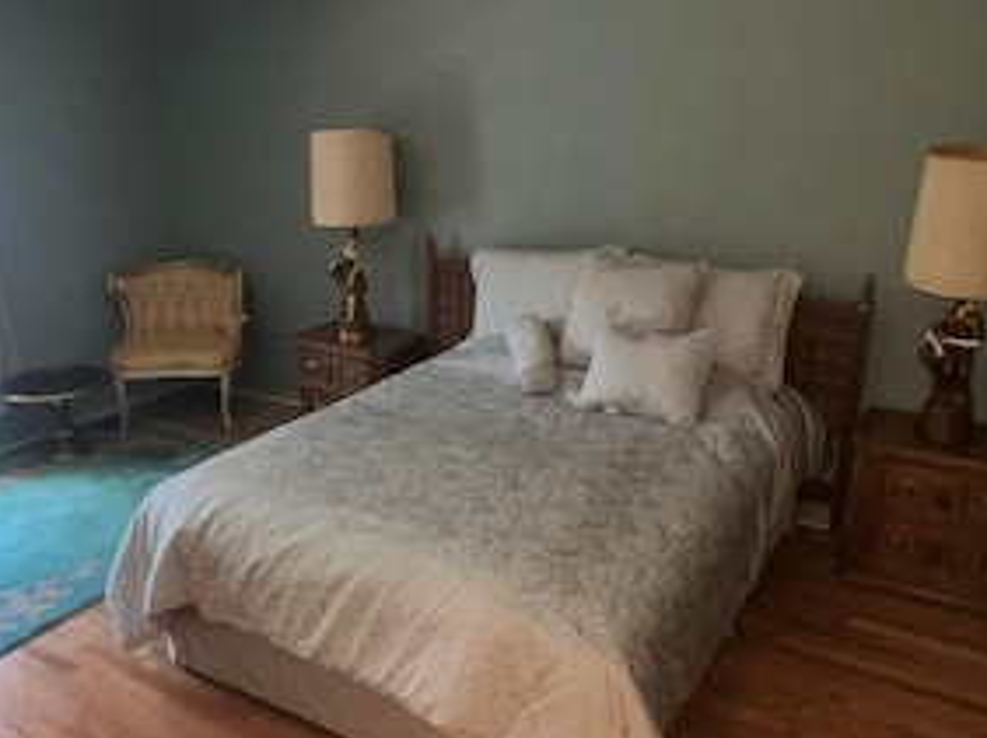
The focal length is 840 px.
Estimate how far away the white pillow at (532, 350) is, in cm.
302.3
